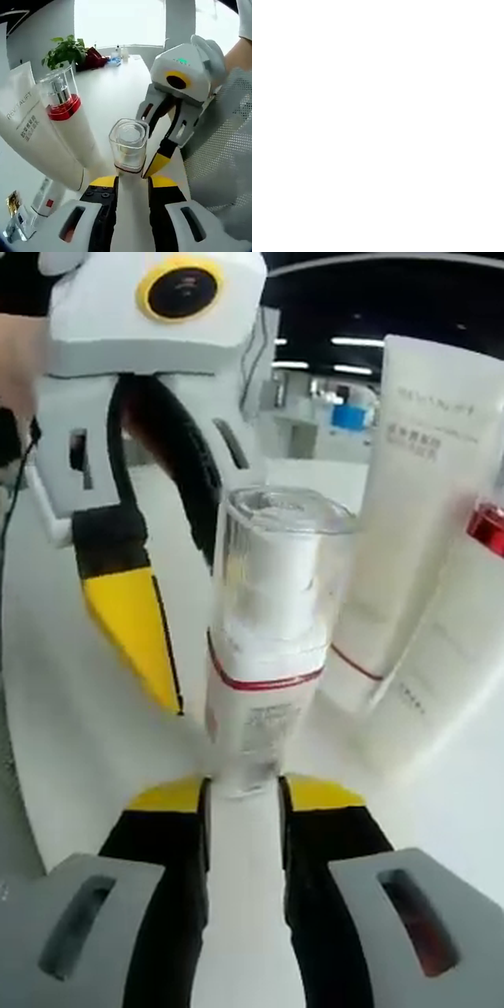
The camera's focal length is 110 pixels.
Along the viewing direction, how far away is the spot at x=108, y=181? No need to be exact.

approximately 10 centimeters

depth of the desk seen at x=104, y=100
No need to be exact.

approximately 37 centimeters

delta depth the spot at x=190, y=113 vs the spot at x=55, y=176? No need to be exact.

approximately 4 centimeters

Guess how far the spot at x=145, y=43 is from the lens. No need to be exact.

approximately 171 centimeters

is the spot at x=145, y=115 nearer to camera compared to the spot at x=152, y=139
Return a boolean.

true

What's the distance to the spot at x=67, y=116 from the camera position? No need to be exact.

approximately 10 centimeters

